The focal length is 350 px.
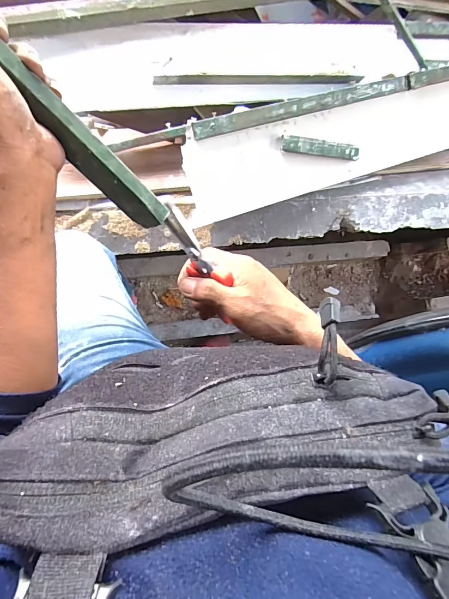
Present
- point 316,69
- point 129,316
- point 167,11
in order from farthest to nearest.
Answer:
1. point 316,69
2. point 167,11
3. point 129,316

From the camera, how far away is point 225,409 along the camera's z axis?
0.601 feet

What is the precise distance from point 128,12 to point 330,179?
57.2 cm

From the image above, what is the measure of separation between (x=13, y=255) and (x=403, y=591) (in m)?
0.293

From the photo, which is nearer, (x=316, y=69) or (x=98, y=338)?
(x=98, y=338)

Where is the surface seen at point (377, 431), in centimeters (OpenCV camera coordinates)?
(8.5, 7.3, 19.4)

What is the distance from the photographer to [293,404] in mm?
193

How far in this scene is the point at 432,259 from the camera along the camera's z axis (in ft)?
4.884

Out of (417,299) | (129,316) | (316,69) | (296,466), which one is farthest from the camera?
(417,299)

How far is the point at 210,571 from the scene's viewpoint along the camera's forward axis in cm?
15.6

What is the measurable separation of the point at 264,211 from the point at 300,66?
13.81 inches

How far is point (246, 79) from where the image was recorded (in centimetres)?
79.3

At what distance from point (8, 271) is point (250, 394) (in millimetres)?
191

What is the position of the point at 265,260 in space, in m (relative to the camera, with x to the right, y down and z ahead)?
(0.146, -0.140, 1.266)

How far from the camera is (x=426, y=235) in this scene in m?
1.444

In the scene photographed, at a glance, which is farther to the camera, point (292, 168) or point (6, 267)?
point (292, 168)

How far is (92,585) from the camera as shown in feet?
0.439

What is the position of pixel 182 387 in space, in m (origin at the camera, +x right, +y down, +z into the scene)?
(-0.023, 0.048, 0.193)

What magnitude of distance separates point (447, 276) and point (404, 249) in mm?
223

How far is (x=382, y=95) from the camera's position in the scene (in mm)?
881

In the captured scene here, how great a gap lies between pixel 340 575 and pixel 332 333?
112 mm

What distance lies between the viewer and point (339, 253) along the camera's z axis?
1296mm

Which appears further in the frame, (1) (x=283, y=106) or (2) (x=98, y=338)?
(1) (x=283, y=106)
